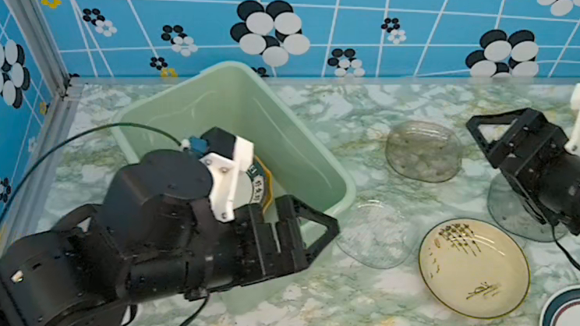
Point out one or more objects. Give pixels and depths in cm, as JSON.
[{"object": "clear glass plate", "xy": [426, 150], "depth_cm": 111.4}]
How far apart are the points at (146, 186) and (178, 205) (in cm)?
2.6
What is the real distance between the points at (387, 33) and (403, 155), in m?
0.263
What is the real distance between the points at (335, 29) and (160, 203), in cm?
84.4
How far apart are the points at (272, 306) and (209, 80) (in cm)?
38.7
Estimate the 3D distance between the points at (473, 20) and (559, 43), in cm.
19.8
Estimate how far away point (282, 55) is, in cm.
122.5
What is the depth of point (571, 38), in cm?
118.5
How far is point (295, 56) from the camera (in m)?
1.231
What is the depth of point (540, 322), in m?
0.879
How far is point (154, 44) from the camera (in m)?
1.202
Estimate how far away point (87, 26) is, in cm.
116.3
